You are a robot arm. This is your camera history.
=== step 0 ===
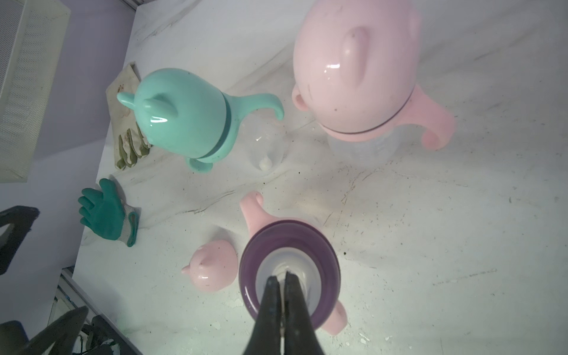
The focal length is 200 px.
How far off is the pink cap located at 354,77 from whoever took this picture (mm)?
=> 90 mm.
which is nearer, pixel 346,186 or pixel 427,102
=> Pixel 427,102.
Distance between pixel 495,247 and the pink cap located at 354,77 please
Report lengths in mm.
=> 227 mm.
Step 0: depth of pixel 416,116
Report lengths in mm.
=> 132 mm.
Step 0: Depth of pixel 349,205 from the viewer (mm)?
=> 251 mm.
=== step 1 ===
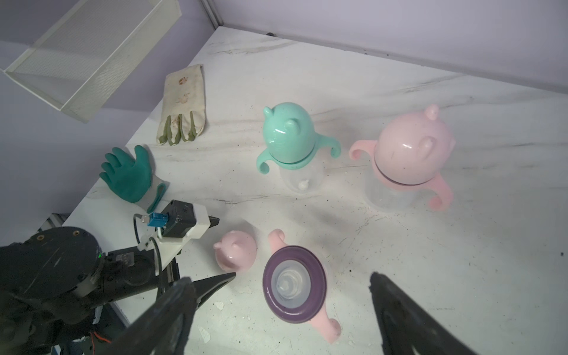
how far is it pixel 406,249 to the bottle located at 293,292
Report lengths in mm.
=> 222 mm.
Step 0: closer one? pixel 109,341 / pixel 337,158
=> Pixel 337,158.
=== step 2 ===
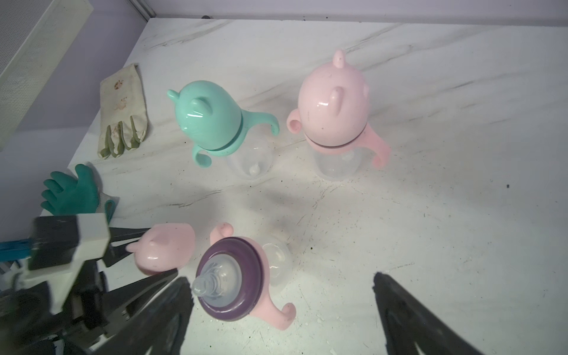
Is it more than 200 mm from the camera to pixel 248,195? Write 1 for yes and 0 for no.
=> 1
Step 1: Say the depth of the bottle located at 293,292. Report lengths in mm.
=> 189 mm.
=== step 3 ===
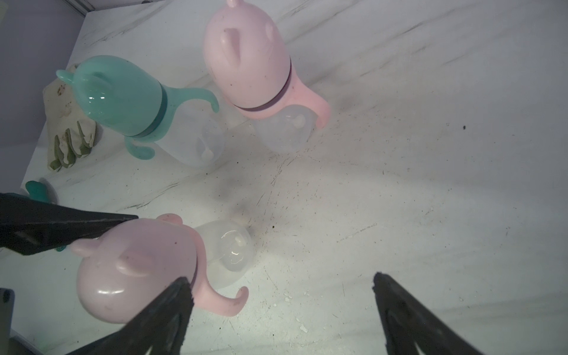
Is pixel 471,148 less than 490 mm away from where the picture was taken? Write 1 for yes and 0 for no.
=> 1
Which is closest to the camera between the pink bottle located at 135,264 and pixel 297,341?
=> The pink bottle located at 135,264.
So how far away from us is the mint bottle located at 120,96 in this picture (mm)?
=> 182 mm.
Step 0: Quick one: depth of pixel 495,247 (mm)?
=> 191 mm.
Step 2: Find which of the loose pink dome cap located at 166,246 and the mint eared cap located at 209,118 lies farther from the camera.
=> The loose pink dome cap.
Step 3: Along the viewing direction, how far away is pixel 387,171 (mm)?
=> 263 mm.
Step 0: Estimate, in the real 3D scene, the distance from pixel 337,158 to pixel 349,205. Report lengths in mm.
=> 59 mm.
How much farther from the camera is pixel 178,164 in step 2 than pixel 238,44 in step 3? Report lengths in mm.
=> 284 mm.
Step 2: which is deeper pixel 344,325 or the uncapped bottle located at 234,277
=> Pixel 344,325.
